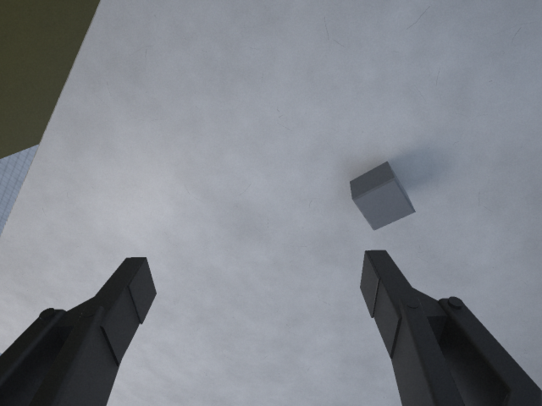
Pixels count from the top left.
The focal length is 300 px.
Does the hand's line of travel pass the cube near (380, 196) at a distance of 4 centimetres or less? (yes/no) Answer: No
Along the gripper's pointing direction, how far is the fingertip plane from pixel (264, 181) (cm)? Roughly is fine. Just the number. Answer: 14
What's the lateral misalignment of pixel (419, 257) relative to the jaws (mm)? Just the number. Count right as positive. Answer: 146
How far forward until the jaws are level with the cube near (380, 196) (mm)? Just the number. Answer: 86
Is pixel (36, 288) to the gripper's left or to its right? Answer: left
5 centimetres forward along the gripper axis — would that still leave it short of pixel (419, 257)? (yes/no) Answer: Yes
